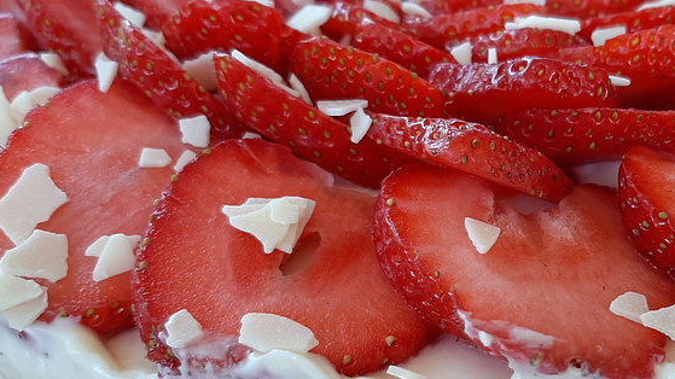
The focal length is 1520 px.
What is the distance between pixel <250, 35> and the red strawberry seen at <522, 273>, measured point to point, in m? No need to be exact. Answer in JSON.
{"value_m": 0.06}
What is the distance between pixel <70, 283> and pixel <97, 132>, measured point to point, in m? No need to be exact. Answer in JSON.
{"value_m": 0.03}
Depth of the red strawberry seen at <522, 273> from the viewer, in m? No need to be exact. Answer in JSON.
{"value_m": 0.19}
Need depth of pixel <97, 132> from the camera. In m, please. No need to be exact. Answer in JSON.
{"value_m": 0.22}
